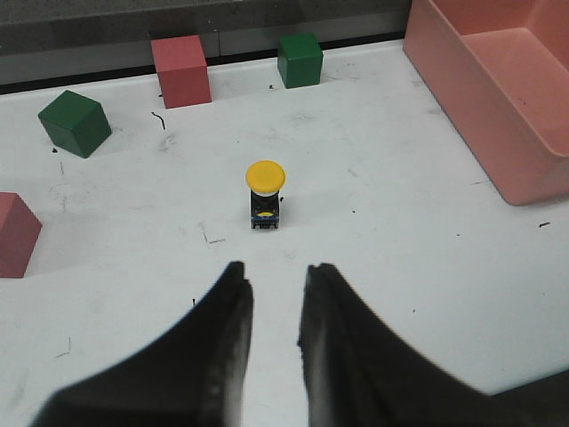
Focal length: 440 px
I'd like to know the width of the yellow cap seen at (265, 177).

The estimated width of the yellow cap seen at (265, 177) is 0.036 metres.

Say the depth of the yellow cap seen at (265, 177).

The yellow cap seen at (265, 177) is at a depth of 0.406 metres.

